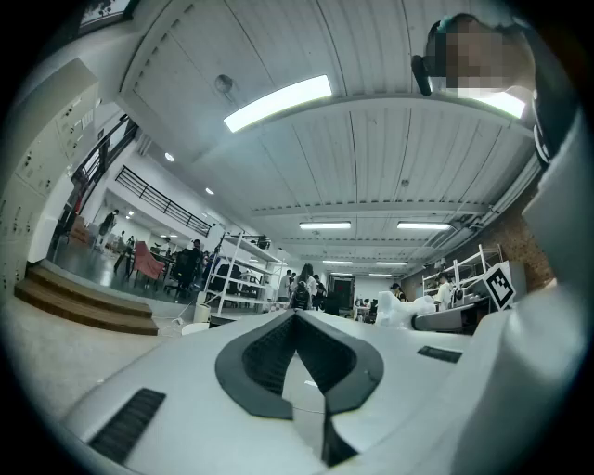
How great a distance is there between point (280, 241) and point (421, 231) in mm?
4629

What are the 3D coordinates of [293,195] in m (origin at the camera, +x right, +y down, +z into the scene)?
(-0.102, -0.874, 2.966)

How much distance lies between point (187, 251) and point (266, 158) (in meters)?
3.206

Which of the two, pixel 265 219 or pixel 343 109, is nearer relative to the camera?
pixel 343 109

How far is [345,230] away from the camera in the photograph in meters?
4.033

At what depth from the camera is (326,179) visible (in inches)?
95.02

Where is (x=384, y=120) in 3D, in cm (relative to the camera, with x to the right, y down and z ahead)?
(105.3, -141.4, 126.3)

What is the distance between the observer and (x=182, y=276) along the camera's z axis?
287.5 cm

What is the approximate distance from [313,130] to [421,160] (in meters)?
1.702

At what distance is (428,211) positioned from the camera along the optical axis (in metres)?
2.250

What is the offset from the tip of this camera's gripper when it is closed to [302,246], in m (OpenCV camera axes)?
(0.126, 0.345, 5.056)

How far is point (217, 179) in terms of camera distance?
2.733 m

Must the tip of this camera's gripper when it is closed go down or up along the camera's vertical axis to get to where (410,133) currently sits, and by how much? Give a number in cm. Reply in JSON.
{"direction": "up", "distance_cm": 138.8}

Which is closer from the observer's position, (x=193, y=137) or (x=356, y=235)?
(x=193, y=137)

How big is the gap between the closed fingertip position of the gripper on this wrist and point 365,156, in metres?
2.324

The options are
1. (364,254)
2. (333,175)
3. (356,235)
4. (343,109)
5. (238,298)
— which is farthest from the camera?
(364,254)

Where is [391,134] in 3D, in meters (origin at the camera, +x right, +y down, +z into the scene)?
(1.208, -1.328, 1.395)

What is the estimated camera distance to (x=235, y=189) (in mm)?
3052

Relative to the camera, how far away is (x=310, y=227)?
10.907ft

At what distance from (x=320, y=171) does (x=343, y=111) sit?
1085 millimetres

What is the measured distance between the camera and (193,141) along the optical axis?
1.851m

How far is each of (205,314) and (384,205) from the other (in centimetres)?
408.7

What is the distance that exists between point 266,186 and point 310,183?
93.1 cm

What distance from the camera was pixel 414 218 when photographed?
2.813 metres

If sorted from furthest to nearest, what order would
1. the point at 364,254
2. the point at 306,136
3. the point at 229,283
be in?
the point at 364,254, the point at 229,283, the point at 306,136

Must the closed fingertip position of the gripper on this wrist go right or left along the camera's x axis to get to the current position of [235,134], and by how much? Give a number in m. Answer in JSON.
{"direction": "left", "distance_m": 0.961}
